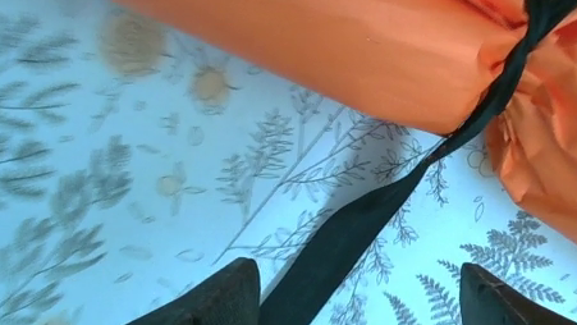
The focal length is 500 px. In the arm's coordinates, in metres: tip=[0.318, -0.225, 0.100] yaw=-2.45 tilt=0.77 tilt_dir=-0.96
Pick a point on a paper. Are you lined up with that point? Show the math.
Paper: pixel (269, 3)
Where the gripper would land if it went straight down: (345, 229)
Error right in the picture ≈ -0.026 m
Error up in the picture ≈ 0.081 m
Picture right, in the arm's axes = (cos(yaw), sin(yaw)) = (cos(-2.45), sin(-2.45)) = (-0.770, -0.638)
Picture up, in the arm's axes = (-sin(yaw), cos(yaw)) = (0.638, -0.770)
Move = error right · picture right + error up · picture up = -0.026 · (-0.770, -0.638) + 0.081 · (0.638, -0.770) = (0.072, -0.046) m
New position = tip + move = (0.318, -0.225) + (0.072, -0.046) = (0.390, -0.271) m
Distance to move = √(0.072² + (-0.046)²) = 0.085 m
Lined up (within 0.02 m)? 0.085 ≥ 0.02, so no
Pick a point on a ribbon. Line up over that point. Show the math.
Ribbon: pixel (371, 200)
Where the gripper would land if it went straight down: (345, 229)
Error right in the picture ≈ 0.012 m
Error up in the picture ≈ 0.013 m
Picture right, in the arm's axes = (cos(yaw), sin(yaw)) = (cos(-2.45), sin(-2.45)) = (-0.770, -0.638)
Picture up, in the arm's axes = (-sin(yaw), cos(yaw)) = (0.638, -0.770)
Move = error right · picture right + error up · picture up = 0.012 · (-0.770, -0.638) + 0.013 · (0.638, -0.770) = (-0.001, -0.018) m
New position = tip + move = (0.318, -0.225) + (-0.001, -0.018) = (0.317, -0.243) m
Distance to move = √((-0.001)² + (-0.018)²) = 0.018 m
Lined up to begin with (within 0.02 m)? 0.018 < 0.02, so yes
